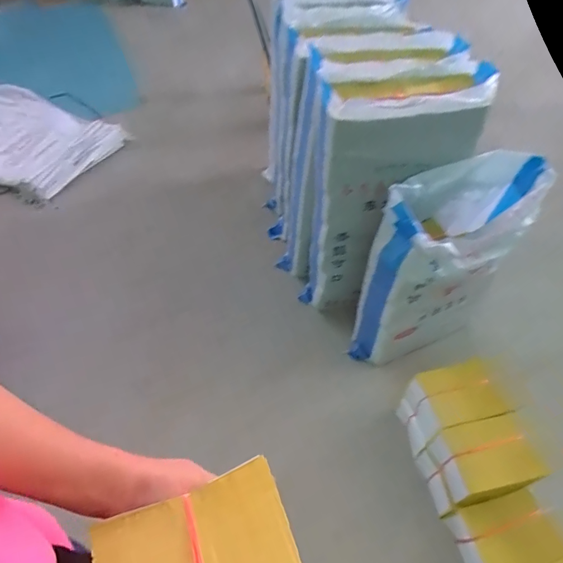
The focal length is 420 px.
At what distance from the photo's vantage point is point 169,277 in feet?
5.987

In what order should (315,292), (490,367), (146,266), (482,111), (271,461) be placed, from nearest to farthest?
1. (482,111)
2. (490,367)
3. (271,461)
4. (315,292)
5. (146,266)

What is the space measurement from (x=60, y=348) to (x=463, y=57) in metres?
1.851

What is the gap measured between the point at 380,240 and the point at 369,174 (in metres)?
0.181

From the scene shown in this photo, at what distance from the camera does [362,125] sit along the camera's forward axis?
103.6 cm

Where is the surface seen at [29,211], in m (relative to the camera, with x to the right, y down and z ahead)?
(-1.006, -0.280, 1.691)

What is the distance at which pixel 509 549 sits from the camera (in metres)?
1.008

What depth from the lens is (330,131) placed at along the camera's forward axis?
1.046 meters

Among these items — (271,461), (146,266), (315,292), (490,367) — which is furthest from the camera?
(146,266)

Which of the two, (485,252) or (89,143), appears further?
(89,143)

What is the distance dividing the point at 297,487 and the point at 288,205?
1.000m

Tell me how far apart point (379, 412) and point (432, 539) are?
1.179 feet

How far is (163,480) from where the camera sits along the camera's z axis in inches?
15.60

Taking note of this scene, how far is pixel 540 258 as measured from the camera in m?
1.733

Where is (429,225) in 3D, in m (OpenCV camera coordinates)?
(0.437, -0.164, 1.252)

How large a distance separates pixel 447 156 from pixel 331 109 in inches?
14.59

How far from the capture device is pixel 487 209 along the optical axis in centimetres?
122.0

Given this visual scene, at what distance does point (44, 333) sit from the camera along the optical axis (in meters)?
1.818

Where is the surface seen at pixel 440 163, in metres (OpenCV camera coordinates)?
(0.441, -0.326, 1.175)

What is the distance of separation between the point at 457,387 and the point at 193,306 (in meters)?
1.077

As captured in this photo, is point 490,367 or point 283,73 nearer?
point 490,367

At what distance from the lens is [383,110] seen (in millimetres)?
1015
